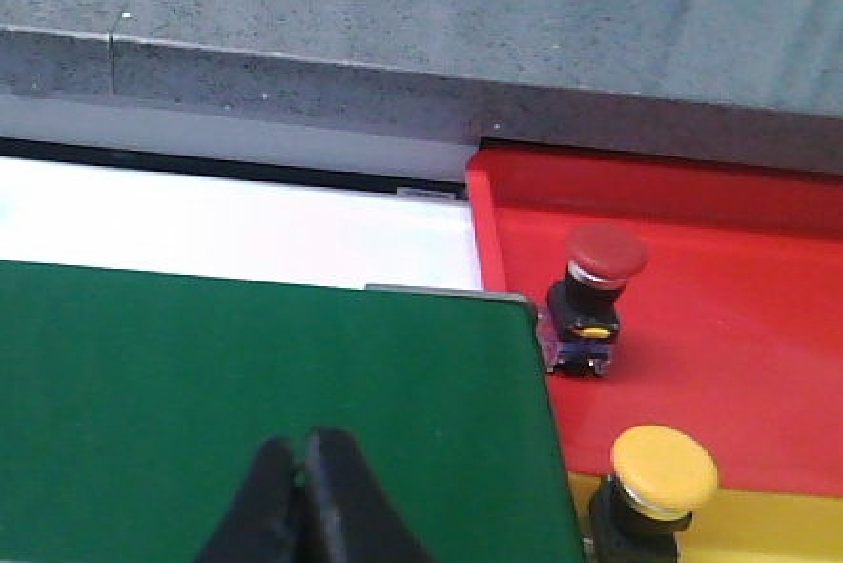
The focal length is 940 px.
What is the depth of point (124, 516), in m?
0.325
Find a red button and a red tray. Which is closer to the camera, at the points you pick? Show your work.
Red button: at (603, 249), depth ~ 44.7 cm
Red tray: at (769, 310), depth ~ 53.7 cm
Comparison: 44.7 < 53.7
Closer: red button
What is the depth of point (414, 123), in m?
0.556
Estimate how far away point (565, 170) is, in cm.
57.6
